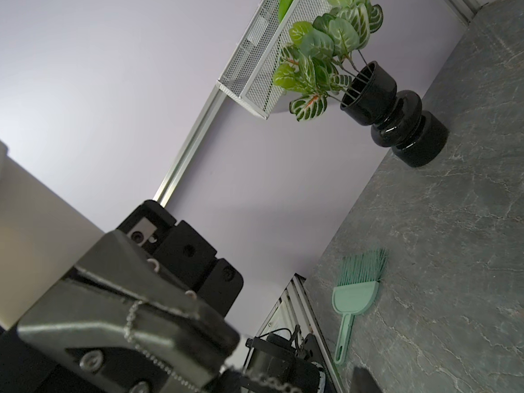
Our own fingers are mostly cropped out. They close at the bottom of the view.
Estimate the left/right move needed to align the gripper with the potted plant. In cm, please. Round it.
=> Estimate: 3 cm right.
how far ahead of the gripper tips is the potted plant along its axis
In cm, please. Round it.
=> Looks like 44 cm.
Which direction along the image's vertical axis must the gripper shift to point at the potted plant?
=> Up, toward the potted plant.
